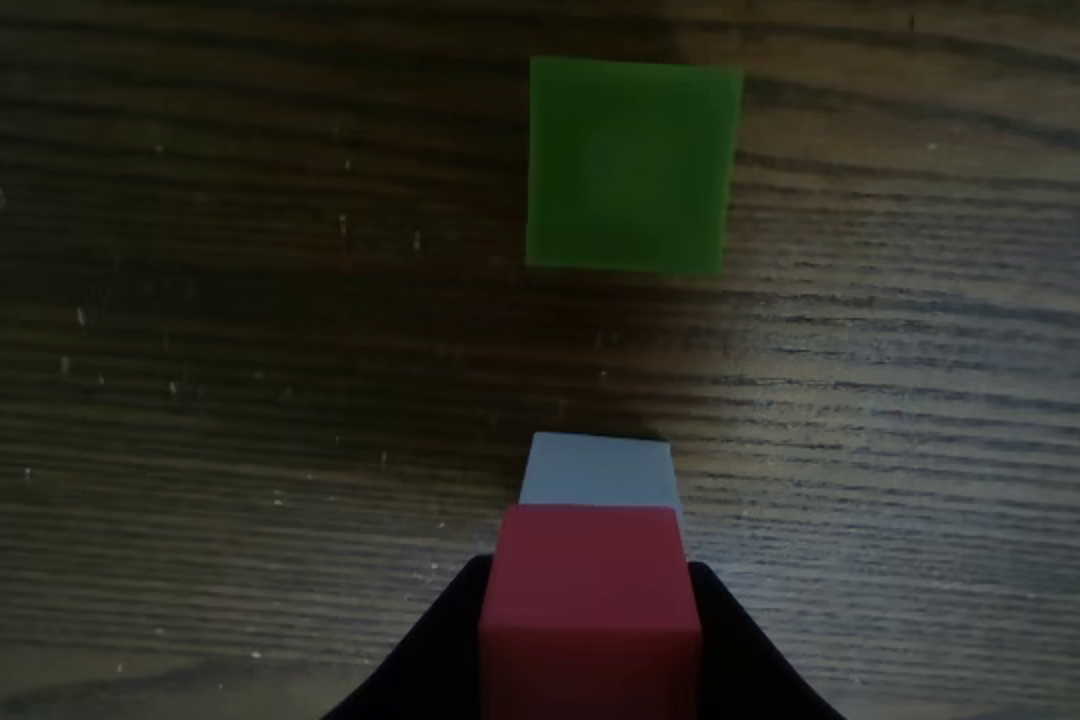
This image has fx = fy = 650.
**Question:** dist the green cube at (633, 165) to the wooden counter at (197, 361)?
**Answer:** 9.0 cm.

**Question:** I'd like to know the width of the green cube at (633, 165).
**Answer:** 2.6 cm.

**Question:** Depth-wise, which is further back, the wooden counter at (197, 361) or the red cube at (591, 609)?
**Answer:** The wooden counter.

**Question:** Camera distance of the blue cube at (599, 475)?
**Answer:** 10.9 cm.

